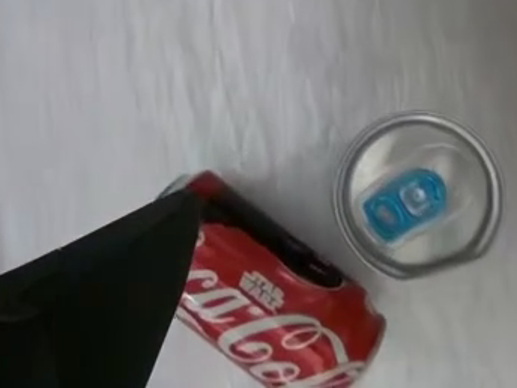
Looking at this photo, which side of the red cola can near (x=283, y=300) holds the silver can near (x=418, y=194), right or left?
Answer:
right
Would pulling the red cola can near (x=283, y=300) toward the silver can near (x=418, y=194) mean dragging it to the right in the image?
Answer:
yes
